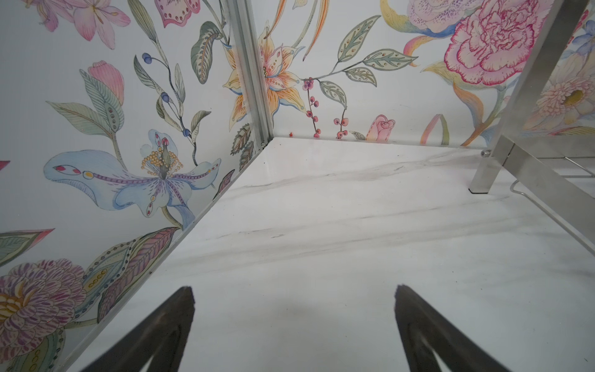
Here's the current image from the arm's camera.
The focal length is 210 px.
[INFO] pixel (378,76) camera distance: 40.6 centimeters
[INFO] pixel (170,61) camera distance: 30.7 centimeters
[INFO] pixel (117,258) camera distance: 27.1 centimeters
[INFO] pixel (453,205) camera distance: 27.2 centimeters
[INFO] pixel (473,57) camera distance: 34.8 centimeters
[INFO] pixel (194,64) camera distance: 34.5 centimeters
